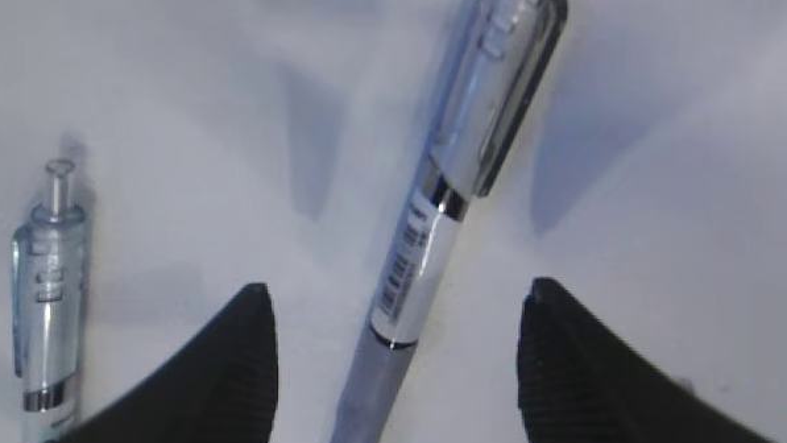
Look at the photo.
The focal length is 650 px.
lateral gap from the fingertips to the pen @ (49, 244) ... 72mm to the left
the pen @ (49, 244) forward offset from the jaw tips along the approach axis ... 20mm
